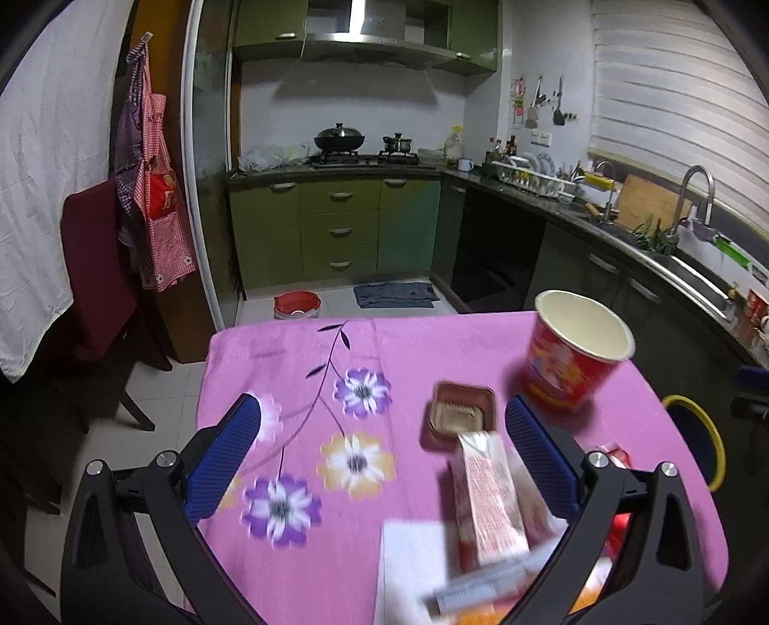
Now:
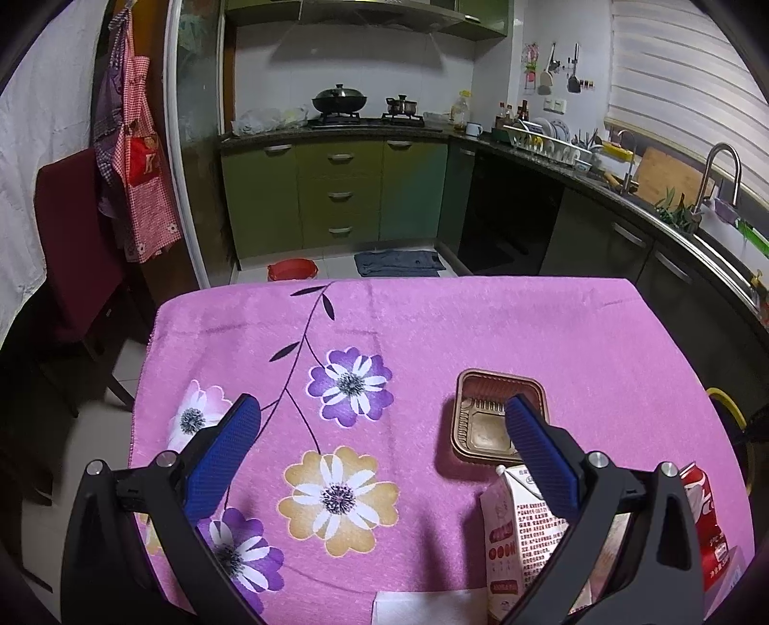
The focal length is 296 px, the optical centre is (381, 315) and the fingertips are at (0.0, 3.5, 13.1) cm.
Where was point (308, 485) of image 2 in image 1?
[336, 455]
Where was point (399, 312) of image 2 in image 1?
[395, 342]
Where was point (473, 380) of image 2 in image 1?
[445, 388]
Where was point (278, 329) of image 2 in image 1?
[310, 355]
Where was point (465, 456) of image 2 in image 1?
[439, 436]
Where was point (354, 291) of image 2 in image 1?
[363, 328]
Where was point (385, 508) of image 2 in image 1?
[388, 469]
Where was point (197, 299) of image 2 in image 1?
[245, 332]
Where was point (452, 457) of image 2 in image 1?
[431, 437]
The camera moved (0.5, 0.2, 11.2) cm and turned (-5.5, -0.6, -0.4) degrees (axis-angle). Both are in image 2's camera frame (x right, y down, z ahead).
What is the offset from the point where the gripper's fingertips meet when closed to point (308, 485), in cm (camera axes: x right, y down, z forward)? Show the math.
In image 1: (336, 455)
Lens distortion: too large to triangulate
Depth: about 16.0 cm
Right of the camera: about -4.6 cm
Down from the camera: about 10.7 cm
From the fingertips = (right, down, depth) - fingertips = (-4.6, 10.7, 16.0) - (0.0, 3.5, 13.1) = (-4.6, 7.2, 2.9) cm
Is that point where the fingertips would close? no
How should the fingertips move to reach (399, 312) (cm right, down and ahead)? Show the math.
In image 1: (395, 342)
Lens distortion: small
Corrected for the turn = (395, 342) rotated by (5.5, 0.6, 0.4) degrees = (398, 314)
Disparity in y = 314 - 312 = 2 px, too small to triangulate
Depth: about 26.9 cm
Right of the camera = (x - centre x) * depth / focal length = (399 - 381) * 26.9 / 296 = 1.6 cm
Down from the camera = (y - centre y) * depth / focal length = (312 - 315) * 26.9 / 296 = -0.3 cm
From the fingertips = (right, down, depth) - fingertips = (1.6, -0.3, 26.9) - (0.0, 3.5, 13.1) = (1.6, -3.8, 13.8) cm
Is that point where the fingertips would close? no
